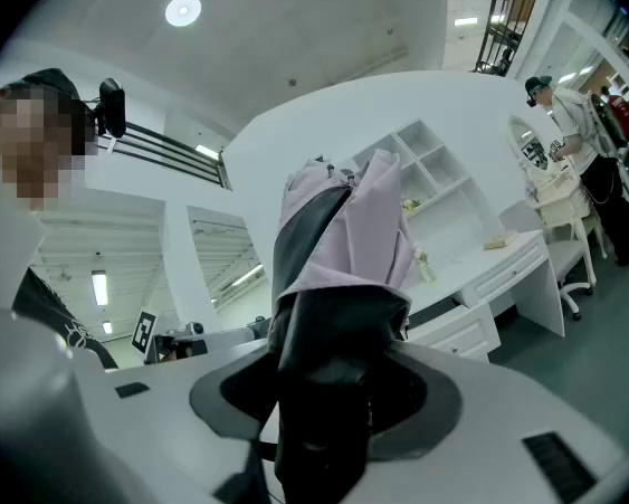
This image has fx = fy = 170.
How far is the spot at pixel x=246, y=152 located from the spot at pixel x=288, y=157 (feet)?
2.7 feet
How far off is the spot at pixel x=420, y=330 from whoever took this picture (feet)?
2.6 feet
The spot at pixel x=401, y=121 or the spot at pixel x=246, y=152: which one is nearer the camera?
The spot at pixel x=401, y=121
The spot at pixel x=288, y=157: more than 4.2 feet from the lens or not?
Yes
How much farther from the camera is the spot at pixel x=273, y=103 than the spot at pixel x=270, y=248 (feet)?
2.4 feet
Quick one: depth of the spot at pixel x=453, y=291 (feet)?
2.4 feet
